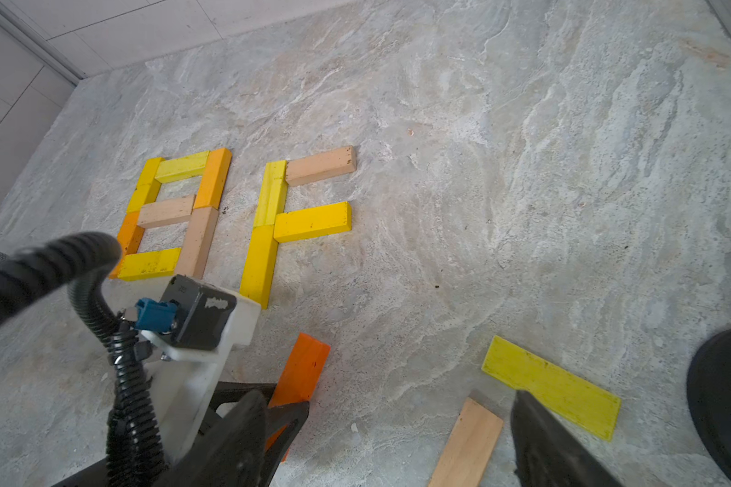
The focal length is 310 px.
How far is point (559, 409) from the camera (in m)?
0.22
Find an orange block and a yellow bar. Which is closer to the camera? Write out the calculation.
Orange block: pixel (303, 369), depth ≈ 28.5 cm
Yellow bar: pixel (183, 168), depth ≈ 44.8 cm
Depths: 28.5 < 44.8
Answer: orange block
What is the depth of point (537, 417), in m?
0.08
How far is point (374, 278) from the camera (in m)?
0.31
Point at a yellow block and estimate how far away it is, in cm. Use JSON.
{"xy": [567, 393], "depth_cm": 22.5}
